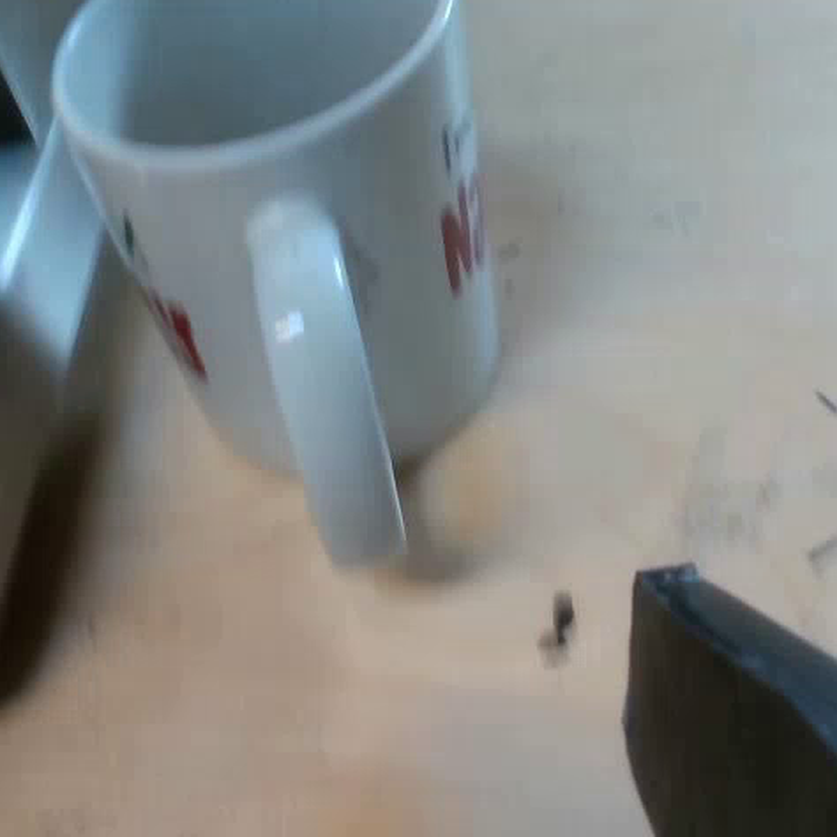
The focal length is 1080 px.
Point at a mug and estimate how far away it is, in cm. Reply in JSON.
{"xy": [294, 202], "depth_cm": 19.5}
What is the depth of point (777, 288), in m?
0.266
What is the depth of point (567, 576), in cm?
23.0
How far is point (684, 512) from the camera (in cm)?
23.3
